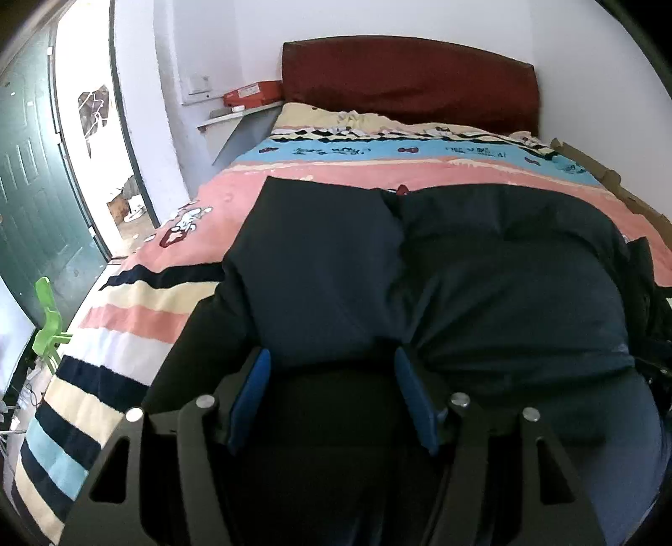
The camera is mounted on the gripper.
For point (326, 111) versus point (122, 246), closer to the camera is point (326, 111).
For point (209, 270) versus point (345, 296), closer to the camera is point (345, 296).
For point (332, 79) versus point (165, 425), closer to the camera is point (165, 425).
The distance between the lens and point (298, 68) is 100.1 centimeters.
